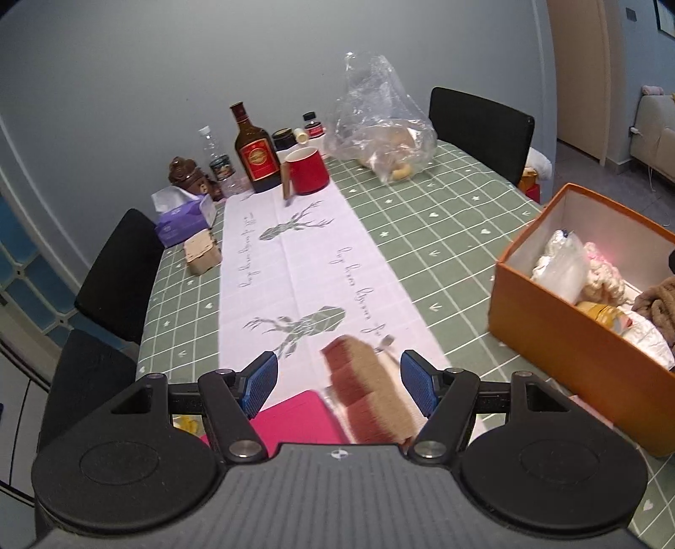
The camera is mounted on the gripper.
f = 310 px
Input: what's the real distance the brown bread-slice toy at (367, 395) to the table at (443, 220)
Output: 375 millimeters
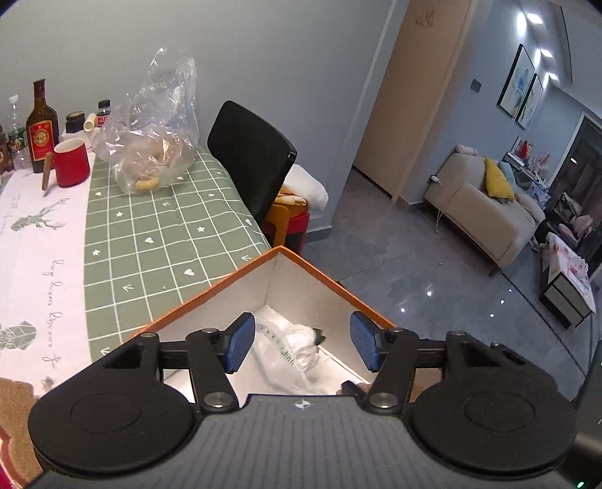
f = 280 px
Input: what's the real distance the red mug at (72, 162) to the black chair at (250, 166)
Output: 430 millimeters
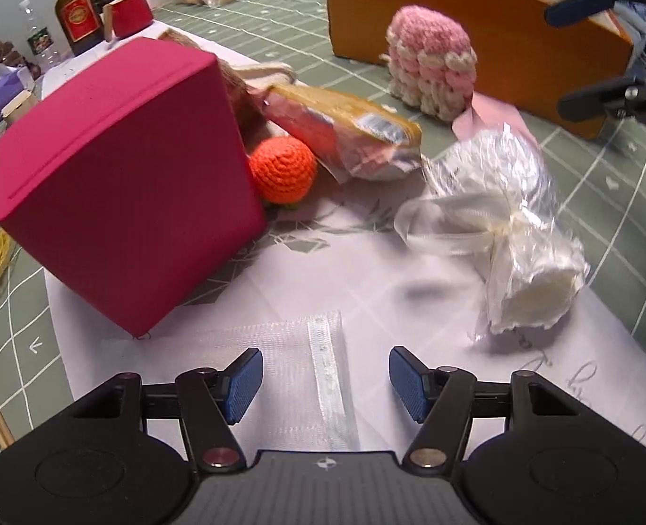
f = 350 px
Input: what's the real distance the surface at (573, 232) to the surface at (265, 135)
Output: 229 millimeters
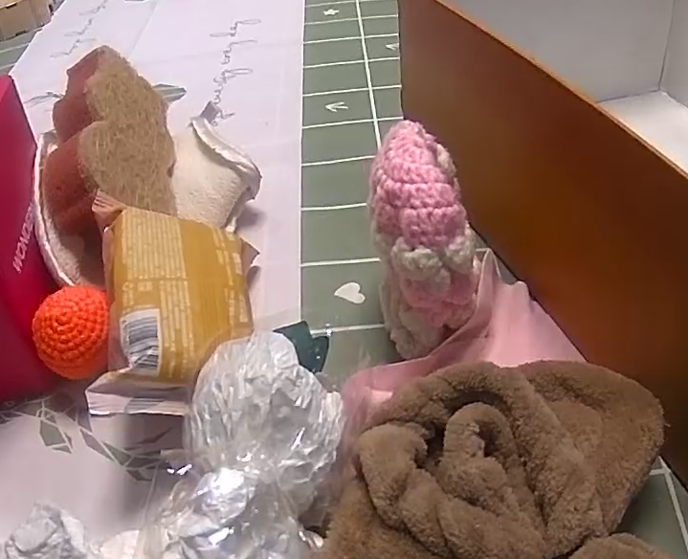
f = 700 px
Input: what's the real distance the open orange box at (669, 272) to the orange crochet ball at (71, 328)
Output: 243 millimeters
